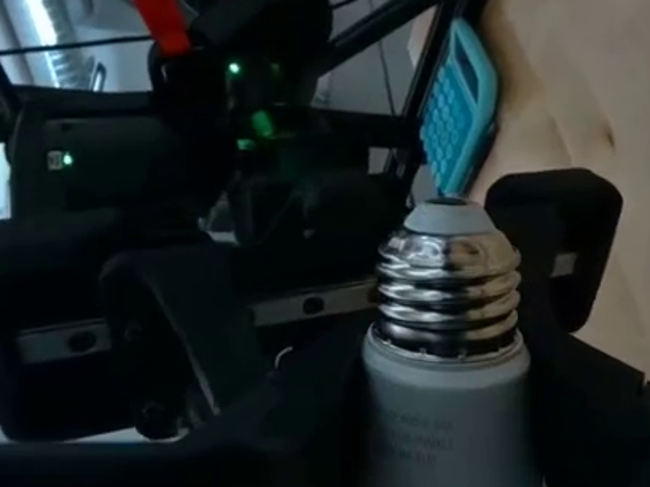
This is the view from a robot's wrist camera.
Based on this photo, what's the distance between the spot at pixel x=421, y=384 and the spot at pixel x=402, y=430, in centimeters?
=> approx. 0.8 cm
Based on this photo, what's the distance between the spot at pixel x=458, y=336 and the spot at pixel x=470, y=479, in centimeters?
=> approx. 2.2 cm
Based on this photo, what's the distance between the spot at pixel x=601, y=307 and the spot at pixel x=561, y=148, in centimeters?
=> approx. 11.9 cm
Along the viewing direction, how far away is the spot at pixel x=601, y=307, in centimeters?
=> approx. 31.8 cm
Which has the larger depth value, the spot at pixel x=561, y=148 or the spot at pixel x=458, y=336?
=> the spot at pixel x=561, y=148
How far is the spot at pixel x=470, y=479 from me, looking through this camera, in centimeters?
=> approx. 7.6 cm
